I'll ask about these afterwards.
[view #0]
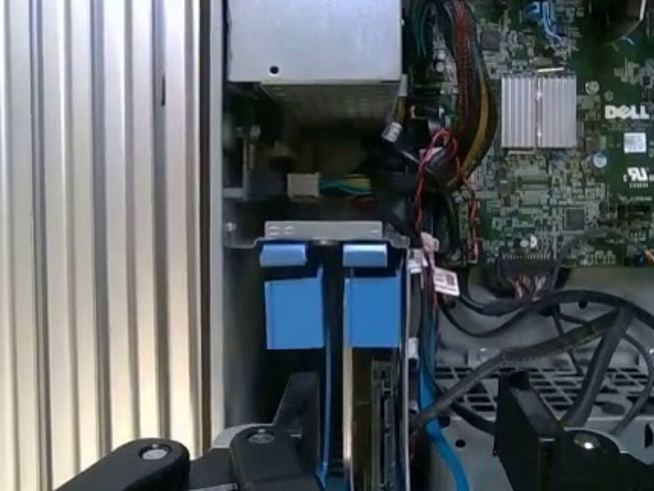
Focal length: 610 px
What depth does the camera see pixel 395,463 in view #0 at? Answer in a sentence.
Measured from the camera, pixel 395,463 in view #0 is 9.4 inches away.
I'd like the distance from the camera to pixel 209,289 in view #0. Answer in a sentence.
Seen from the camera, pixel 209,289 in view #0 lies at a depth of 8.7 inches.
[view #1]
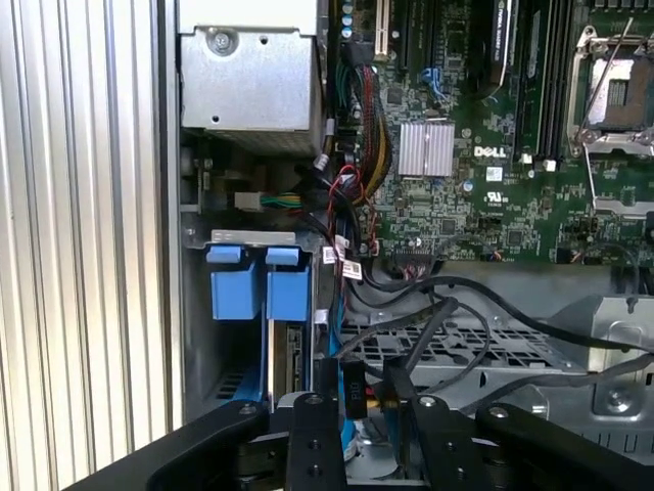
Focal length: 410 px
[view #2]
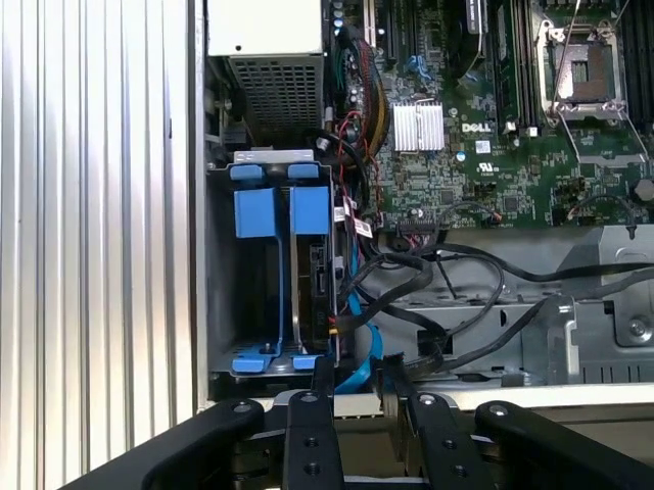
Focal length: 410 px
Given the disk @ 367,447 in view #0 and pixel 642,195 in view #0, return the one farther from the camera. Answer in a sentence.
Of the disk @ 367,447 in view #0 and pixel 642,195 in view #0, the more distant from the viewpoint is pixel 642,195 in view #0.
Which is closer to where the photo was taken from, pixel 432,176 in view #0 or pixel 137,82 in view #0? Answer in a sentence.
Of pixel 432,176 in view #0 and pixel 137,82 in view #0, the camera is closer to pixel 432,176 in view #0.
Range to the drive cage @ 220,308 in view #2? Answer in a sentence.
From where the picture was taken, the drive cage @ 220,308 in view #2 is about 9.8 inches away.
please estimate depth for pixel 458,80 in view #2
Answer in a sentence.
The estimated depth of pixel 458,80 in view #2 from the camera is 14.4 inches.
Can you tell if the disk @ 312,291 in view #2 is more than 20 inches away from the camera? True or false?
False.
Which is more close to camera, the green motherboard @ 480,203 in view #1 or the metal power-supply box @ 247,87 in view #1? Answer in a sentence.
Between the metal power-supply box @ 247,87 in view #1 and the green motherboard @ 480,203 in view #1, the nearer to the camera turns out to be the metal power-supply box.
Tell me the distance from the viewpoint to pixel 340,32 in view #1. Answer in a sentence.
The camera sees pixel 340,32 in view #1 at a depth of 12.1 inches.
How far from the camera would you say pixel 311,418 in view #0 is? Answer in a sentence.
The photo places pixel 311,418 in view #0 at a depth of 5.4 inches.
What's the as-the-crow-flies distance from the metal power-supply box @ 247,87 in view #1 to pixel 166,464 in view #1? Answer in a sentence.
The actual distance between the metal power-supply box @ 247,87 in view #1 and pixel 166,464 in view #1 is close to 6.4 inches.
